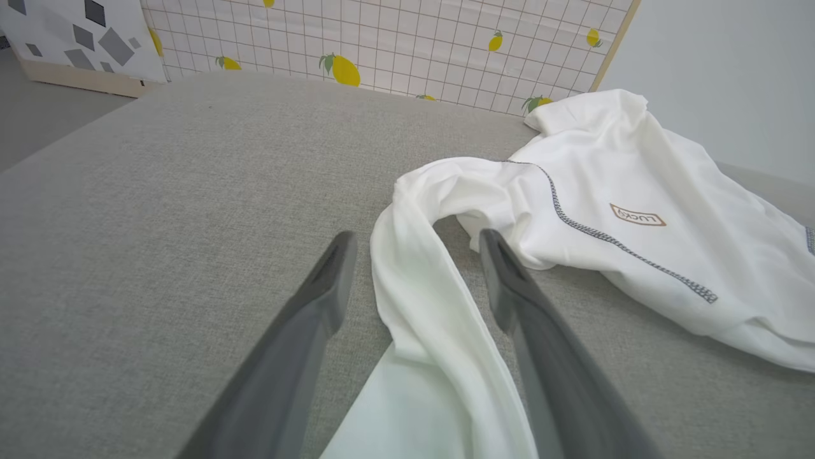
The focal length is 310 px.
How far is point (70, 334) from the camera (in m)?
0.136
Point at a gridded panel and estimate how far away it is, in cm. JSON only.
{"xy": [395, 38], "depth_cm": 79.4}
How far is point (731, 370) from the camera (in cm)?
16.8
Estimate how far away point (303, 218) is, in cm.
20.2
